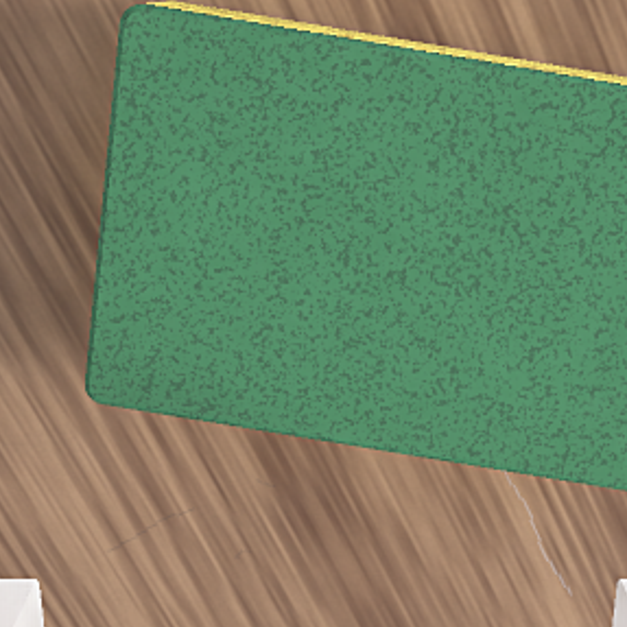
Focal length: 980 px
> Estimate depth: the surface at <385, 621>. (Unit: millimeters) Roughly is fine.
205 mm
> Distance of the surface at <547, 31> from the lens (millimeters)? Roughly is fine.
165 mm
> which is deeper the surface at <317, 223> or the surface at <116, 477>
The surface at <116, 477>
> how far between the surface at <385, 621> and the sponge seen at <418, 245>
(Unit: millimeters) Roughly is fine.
93 mm
